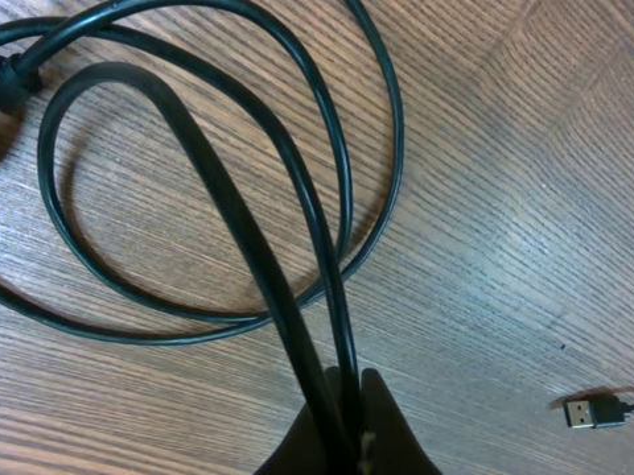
true distance the spot at (415, 223) to the spot at (602, 325) = 12cm
the spot at (602, 325) depth value = 19cm
camera range to the spot at (126, 48) = 12cm
sensor-to-spot at (415, 223) distance = 15cm
